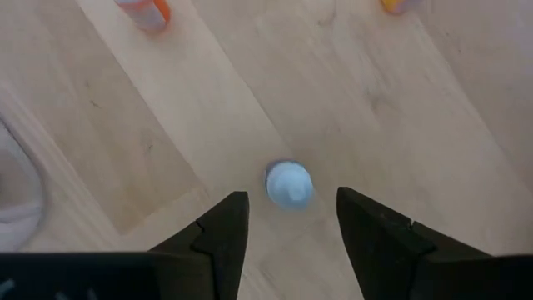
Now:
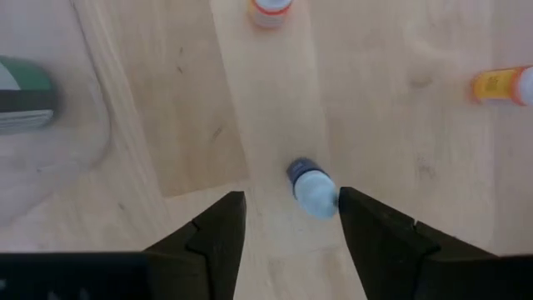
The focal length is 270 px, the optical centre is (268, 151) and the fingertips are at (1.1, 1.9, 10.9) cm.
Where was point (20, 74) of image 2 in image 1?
out of view
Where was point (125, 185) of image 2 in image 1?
[78, 236]
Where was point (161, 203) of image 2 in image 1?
[120, 241]
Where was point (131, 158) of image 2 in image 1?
[75, 206]
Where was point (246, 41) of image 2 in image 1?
[147, 51]
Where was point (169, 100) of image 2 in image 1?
[94, 136]
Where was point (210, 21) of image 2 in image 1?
[100, 41]
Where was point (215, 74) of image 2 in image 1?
[127, 94]
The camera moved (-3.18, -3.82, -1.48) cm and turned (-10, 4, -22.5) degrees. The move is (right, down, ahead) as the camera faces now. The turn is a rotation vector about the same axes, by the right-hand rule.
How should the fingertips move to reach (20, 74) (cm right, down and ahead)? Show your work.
Match in image 1: out of view, so can't triangulate
Depth: about 11.8 cm
Right of the camera: about -11.0 cm
Down from the camera: about -3.4 cm
Offset = (right, down, depth) - fingertips = (-11.0, -3.4, 11.8) - (1.1, 1.9, 10.9) = (-12.1, -5.3, 0.9) cm
Between the fingers? no
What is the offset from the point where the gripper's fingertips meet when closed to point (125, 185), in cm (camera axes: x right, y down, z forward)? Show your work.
Match in image 1: (78, 236)
Lens distortion: small
Corrected for the turn = (78, 236) rotated by (10, -4, 22.5) degrees = (42, 106)
Parallax in x = 42 - 125 = -83 px
Pixels from centre = 42 - 268 = -226 px
Depth = (focal length * move right - pixels from centre * move ahead) / parallax = (270 * (-3.18) - (-226) * (-1.48)) / (-83) = (-858.6 - 334.48) / (-83) = -1193.08 / (-83) = 14.4 cm
Right of the camera = (x - centre x) * depth / focal length = (125 - 268) * 14.4 / 270 = -7.6 cm
Down from the camera = (y - centre y) * depth / focal length = (185 - 151) * 14.4 / 270 = 1.8 cm
Offset = (right, down, depth) - fingertips = (-7.6, 1.8, 14.4) - (1.1, 1.9, 10.9) = (-8.7, -0.1, 3.5) cm
Between the fingers? no
